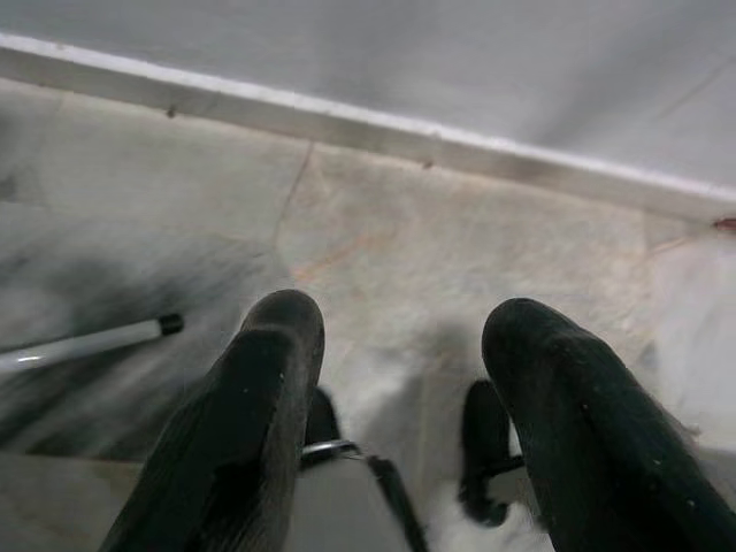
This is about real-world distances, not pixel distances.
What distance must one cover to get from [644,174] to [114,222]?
0.765 m

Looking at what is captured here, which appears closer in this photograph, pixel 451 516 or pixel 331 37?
pixel 331 37

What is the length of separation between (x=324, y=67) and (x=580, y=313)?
1.686 ft

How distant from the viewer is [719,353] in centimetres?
74.3

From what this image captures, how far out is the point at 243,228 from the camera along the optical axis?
0.671 metres

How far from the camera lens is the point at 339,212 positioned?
692 millimetres

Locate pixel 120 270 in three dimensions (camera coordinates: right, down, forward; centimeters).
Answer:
(-34.9, -1.0, 64.3)

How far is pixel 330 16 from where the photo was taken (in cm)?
47.0

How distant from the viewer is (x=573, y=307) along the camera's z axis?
0.718 metres

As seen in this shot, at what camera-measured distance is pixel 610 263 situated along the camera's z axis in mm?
740

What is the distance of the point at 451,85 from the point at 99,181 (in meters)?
0.503

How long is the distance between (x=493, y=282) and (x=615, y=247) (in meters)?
0.219

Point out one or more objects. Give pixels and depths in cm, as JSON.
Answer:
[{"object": "marble floor", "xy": [436, 243], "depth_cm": 70.4}]

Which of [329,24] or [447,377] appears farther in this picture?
[447,377]

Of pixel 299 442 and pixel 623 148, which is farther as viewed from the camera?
pixel 623 148

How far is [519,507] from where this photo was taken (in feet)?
2.144

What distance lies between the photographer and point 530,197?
738mm

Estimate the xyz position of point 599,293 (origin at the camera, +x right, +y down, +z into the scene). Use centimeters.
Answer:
(35.8, 2.5, 72.8)
